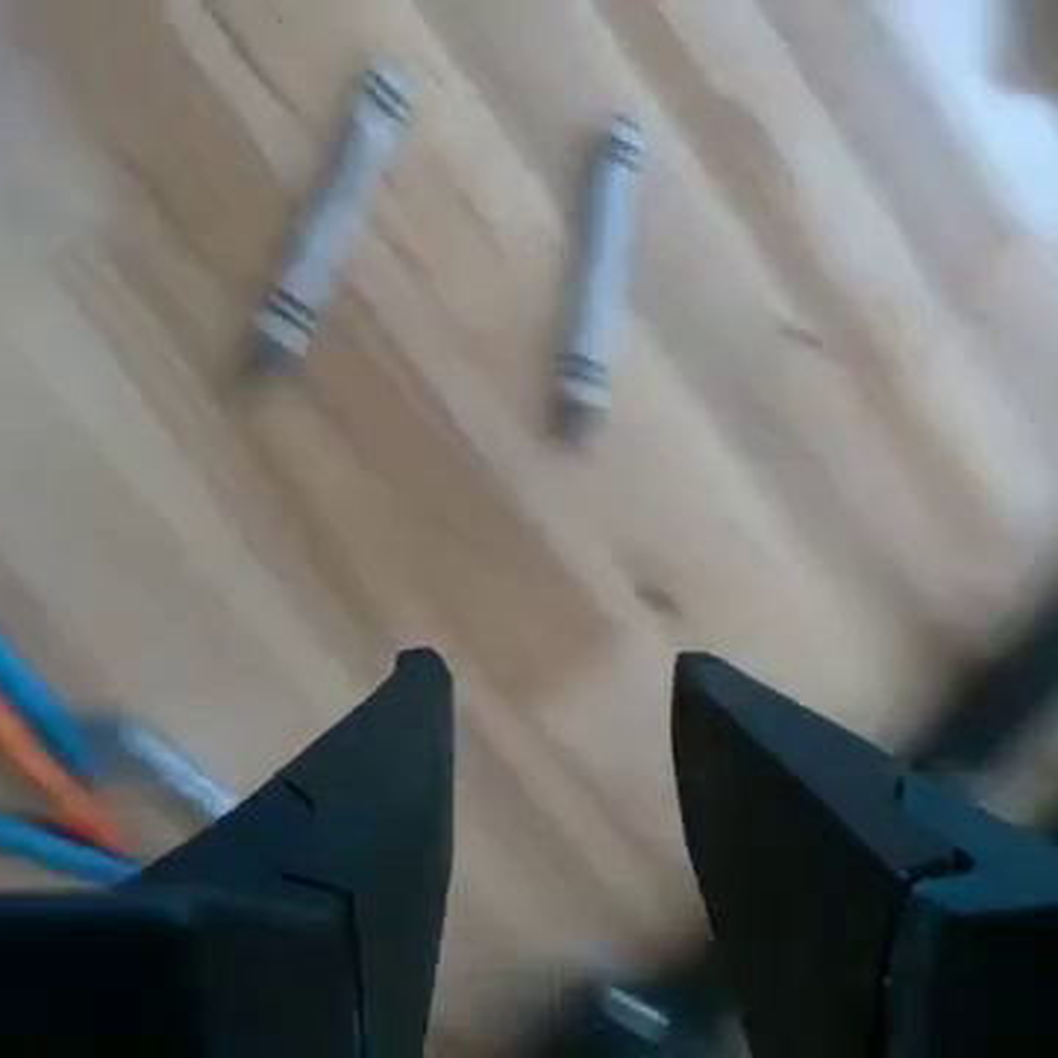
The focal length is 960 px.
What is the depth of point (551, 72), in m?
0.262
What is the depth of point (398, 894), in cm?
7.0
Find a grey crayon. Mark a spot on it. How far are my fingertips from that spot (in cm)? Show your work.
Where the fingertips would meet: at (580, 690), depth ~ 10.9 cm
Grey crayon: at (336, 216), depth ~ 25.0 cm
Forward = object depth - fingertip depth = 25.0 - 10.9 = 14.1 cm
Right of the fingertips ~ -5.0 cm
Down from the fingertips ~ -10.0 cm
Total distance = sqrt(forward**2 + right**2 + down**2) = sqrt(14.1**2 + (-5.0)**2 + (-10.0)**2) = 18.0 cm
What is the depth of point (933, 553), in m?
0.300
